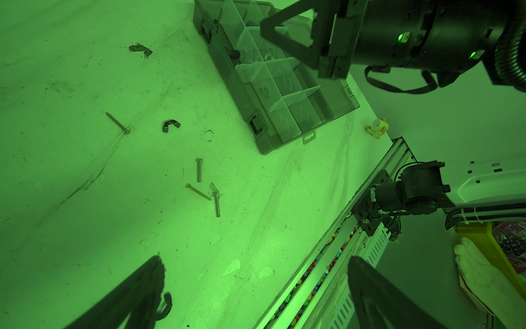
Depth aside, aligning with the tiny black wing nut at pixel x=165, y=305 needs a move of 11.0 cm left and 15.8 cm down.
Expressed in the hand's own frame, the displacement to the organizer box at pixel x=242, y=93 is 2.5 cm left, 4.0 cm up and 28.2 cm forward.
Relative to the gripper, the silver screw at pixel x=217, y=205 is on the left.
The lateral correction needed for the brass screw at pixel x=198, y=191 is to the left.
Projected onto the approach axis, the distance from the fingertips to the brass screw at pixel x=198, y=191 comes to 17.0 cm.
